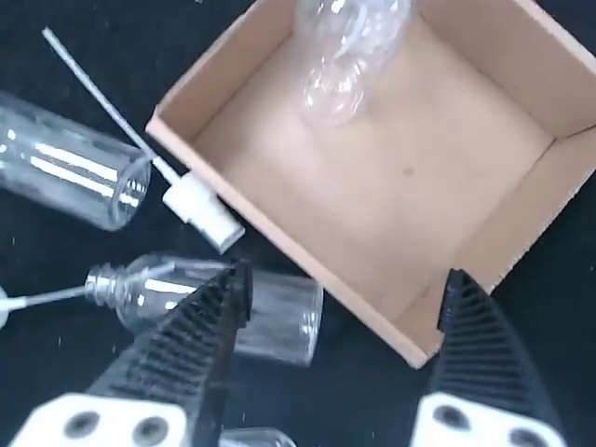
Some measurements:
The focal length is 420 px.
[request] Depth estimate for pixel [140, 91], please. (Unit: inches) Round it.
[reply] The camera is 9 inches from pixel [140, 91].
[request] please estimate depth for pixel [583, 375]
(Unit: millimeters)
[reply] Roughly 220 millimeters.
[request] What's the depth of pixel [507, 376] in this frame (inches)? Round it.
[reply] Pixel [507, 376] sits about 3 inches away.
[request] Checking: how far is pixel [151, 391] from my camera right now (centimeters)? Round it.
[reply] Pixel [151, 391] sits about 8 centimeters away.
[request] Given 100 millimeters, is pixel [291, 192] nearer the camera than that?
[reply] no
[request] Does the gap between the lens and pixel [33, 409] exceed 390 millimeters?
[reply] no
